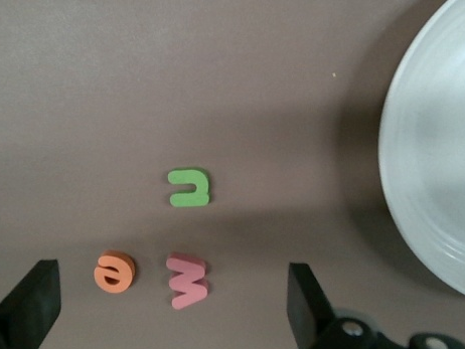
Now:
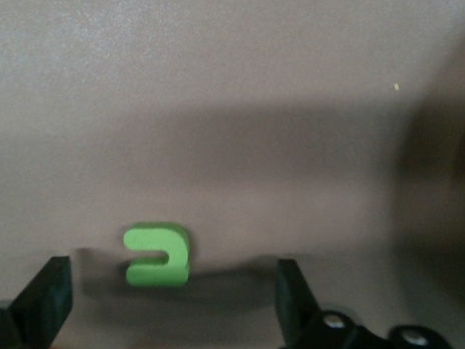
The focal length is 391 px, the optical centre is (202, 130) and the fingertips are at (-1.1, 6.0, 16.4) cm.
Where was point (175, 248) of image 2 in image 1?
[200, 182]
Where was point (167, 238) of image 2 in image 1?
[195, 176]
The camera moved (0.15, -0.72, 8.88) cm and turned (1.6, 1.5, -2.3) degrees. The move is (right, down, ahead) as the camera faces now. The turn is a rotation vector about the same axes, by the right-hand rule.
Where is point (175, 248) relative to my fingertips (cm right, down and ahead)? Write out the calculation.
Same point in image 1: (200, 182)
Lens distortion: small
Without the rotation = (200, 182) rotated by (-1.6, -1.5, 2.3) degrees = (187, 193)
Parallax in y = 193 - 248 = -55 px
Pixels from centre = 193 - 130 = 63 px
Depth = (focal length * move down - pixels from centre * move ahead) / parallax = (391 * (-0.72) - 63 * 8.88) / (-55) = (-281.52 - 559.44) / (-55) = -840.96 / (-55) = 15.3 cm
Right of the camera = (x - centre x) * depth / focal length = (175 - 202) * 15.3 / 391 = -1.1 cm
Down from the camera = (y - centre y) * depth / focal length = (248 - 130) * 15.3 / 391 = 4.6 cm
Offset = (right, down, depth) - fingertips = (-1.1, 4.6, 15.3) - (-1.1, 6.0, 16.4) = (0.0, -1.4, -1.1) cm
If I closed now, would that point be between the fingertips? maybe
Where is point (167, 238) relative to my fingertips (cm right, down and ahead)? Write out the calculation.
Same point in image 1: (195, 176)
Lens distortion: small
Without the rotation = (195, 176) rotated by (-1.6, -1.5, 2.3) degrees = (183, 187)
Parallax in y = 187 - 238 = -51 px
Pixels from centre = 187 - 130 = 57 px
Depth = (focal length * move down - pixels from centre * move ahead) / parallax = (391 * (-0.72) - 57 * 8.88) / (-51) = (-281.52 - 506.16) / (-51) = -787.68 / (-51) = 15.4 cm
Right of the camera = (x - centre x) * depth / focal length = (167 - 202) * 15.4 / 391 = -1.4 cm
Down from the camera = (y - centre y) * depth / focal length = (238 - 130) * 15.4 / 391 = 4.3 cm
Offset = (right, down, depth) - fingertips = (-1.4, 4.3, 15.4) - (-1.1, 6.0, 16.4) = (-0.3, -1.7, -1.0) cm
If I closed now, would that point be between the fingertips? maybe
